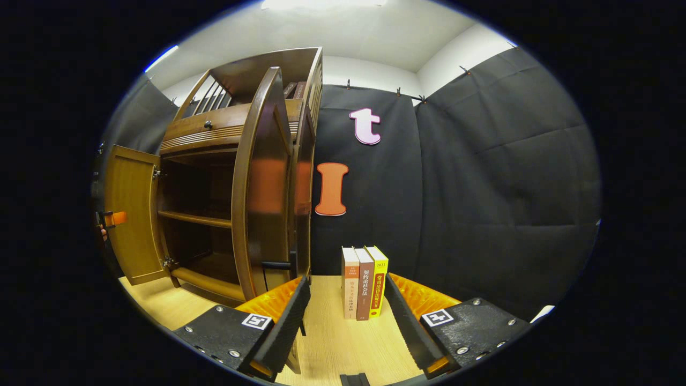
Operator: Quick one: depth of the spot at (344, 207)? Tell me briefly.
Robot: Roughly 954 millimetres from the viewpoint.
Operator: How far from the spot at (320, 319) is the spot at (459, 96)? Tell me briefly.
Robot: It's about 1450 millimetres.
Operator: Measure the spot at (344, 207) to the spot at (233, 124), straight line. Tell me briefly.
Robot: It comes to 727 millimetres.
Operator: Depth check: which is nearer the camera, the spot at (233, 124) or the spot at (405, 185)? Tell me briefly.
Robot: The spot at (233, 124) sits closer.
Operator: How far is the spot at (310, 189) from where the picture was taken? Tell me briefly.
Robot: It's roughly 791 millimetres from the lens.
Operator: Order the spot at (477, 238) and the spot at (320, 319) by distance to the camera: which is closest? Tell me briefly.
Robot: The spot at (320, 319) sits closer.
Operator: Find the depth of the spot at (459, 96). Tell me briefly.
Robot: 694 millimetres.
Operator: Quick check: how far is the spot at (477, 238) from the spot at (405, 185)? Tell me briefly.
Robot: Looks like 549 millimetres.
